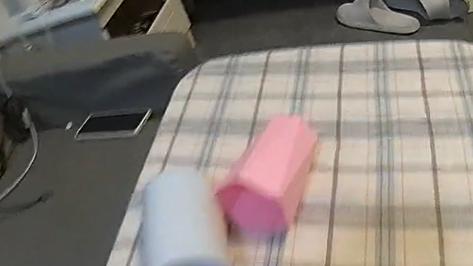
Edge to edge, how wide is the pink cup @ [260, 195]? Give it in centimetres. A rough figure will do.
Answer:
Approximately 6 cm
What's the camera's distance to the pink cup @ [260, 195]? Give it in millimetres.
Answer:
Approximately 341 mm
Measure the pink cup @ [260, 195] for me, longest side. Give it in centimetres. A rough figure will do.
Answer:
Approximately 11 cm
